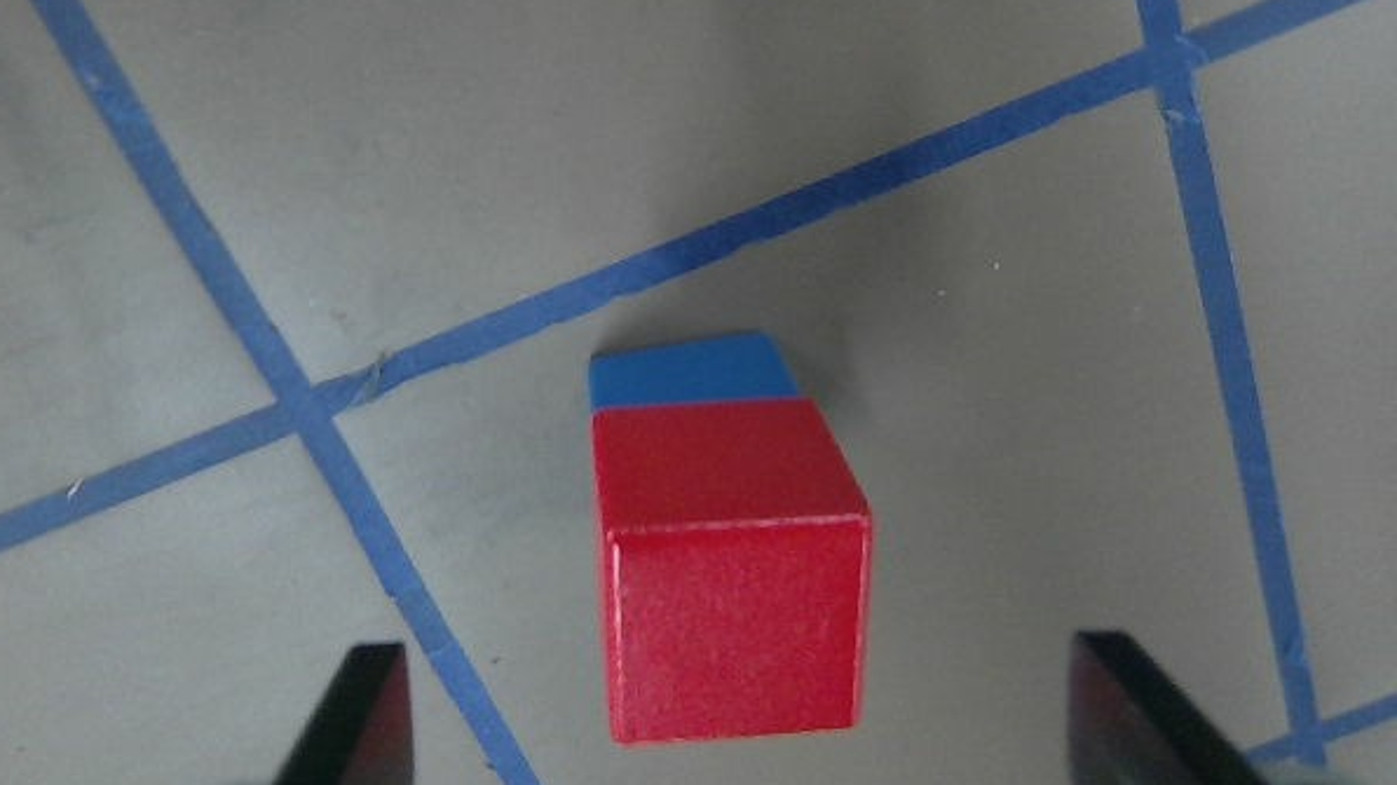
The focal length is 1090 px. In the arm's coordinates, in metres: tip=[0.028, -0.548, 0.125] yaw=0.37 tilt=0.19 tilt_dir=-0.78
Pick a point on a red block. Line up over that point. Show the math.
Red block: at (732, 504)
Spot straight below the gripper: (698, 522)
Error right in the picture ≈ 0.007 m
Error up in the picture ≈ 0.002 m
Picture right, in the arm's axes = (cos(yaw), sin(yaw)) = (cos(0.37), sin(0.37)) = (0.932, 0.362)
Picture up, in the arm's axes = (-sin(yaw), cos(yaw)) = (-0.362, 0.932)
Move = error right × picture right + error up × picture up = 0.007 × (0.932, 0.362) + 0.002 × (-0.362, 0.932) = (0.006, 0.004) m
Goal = tip + move = (0.028, -0.548) + (0.006, 0.004) = (0.034, -0.544) m
Distance to move = √(0.006² + 0.004²) = 0.007 m
Lined up already (within 0.02 m)? 0.007 < 0.02, so yes
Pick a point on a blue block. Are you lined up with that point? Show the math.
Blue block: at (727, 369)
Spot straight below the gripper: (698, 522)
Error right in the picture ≈ 0.017 m
Error up in the picture ≈ 0.001 m
Picture right, in the arm's axes = (cos(yaw), sin(yaw)) = (cos(0.37), sin(0.37)) = (0.932, 0.362)
Picture up, in the arm's axes = (-sin(yaw), cos(yaw)) = (-0.362, 0.932)
Move = error right × picture right + error up × picture up = 0.017 × (0.932, 0.362) + 0.001 × (-0.362, 0.932) = (0.015, 0.007) m
Goal = tip + move = (0.028, -0.548) + (0.015, 0.007) = (0.043, -0.541) m
Distance to move = √(0.015² + 0.007²) = 0.017 m
Lined up (within 0.02 m)? 0.017 < 0.02, so yes
